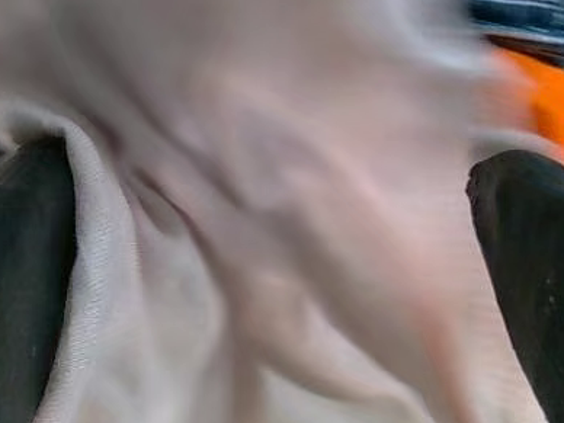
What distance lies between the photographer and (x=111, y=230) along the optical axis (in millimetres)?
88

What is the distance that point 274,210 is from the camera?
0.130m

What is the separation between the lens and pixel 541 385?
87 millimetres

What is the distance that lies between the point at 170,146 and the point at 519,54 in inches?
8.17

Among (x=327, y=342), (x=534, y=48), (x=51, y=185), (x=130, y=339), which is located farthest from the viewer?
(x=534, y=48)

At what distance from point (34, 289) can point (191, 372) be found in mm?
61

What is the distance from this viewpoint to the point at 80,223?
8.4cm

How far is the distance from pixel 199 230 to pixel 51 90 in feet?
0.144

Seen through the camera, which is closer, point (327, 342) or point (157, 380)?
point (157, 380)

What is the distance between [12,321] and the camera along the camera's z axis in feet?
0.223

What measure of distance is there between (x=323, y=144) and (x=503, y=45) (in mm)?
176

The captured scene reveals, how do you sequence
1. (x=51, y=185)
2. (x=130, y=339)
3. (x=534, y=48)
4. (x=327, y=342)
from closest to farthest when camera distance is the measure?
1. (x=51, y=185)
2. (x=130, y=339)
3. (x=327, y=342)
4. (x=534, y=48)

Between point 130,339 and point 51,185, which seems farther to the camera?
point 130,339

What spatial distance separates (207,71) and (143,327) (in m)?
0.050

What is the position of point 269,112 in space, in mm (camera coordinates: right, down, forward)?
(-3, -21, 124)

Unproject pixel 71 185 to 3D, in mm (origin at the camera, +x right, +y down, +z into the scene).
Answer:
(-30, -4, 82)

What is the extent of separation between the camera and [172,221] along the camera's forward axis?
0.124 meters

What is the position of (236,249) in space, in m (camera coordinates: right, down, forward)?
(-0.010, 0.008, 0.132)

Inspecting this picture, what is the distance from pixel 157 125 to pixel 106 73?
0.051ft

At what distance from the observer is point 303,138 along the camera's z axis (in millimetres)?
128

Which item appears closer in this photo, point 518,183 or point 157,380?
point 518,183

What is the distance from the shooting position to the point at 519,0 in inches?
10.56

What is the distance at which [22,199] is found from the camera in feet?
0.235
